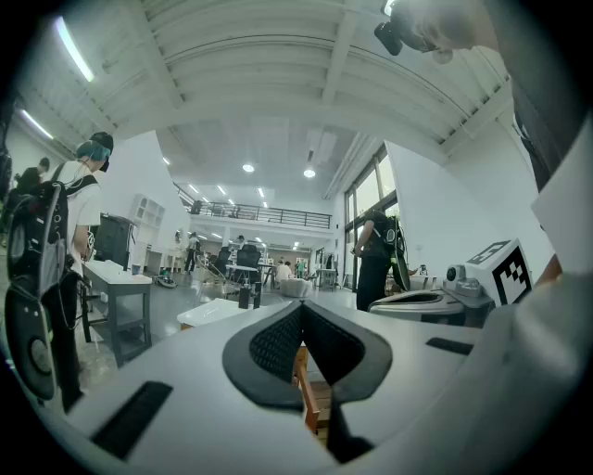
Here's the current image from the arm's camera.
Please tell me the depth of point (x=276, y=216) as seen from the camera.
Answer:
around 7.17 meters
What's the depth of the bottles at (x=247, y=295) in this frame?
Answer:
around 0.82 meters
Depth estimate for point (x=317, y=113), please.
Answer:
around 1.27 meters
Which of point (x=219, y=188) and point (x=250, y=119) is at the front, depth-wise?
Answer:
point (x=250, y=119)
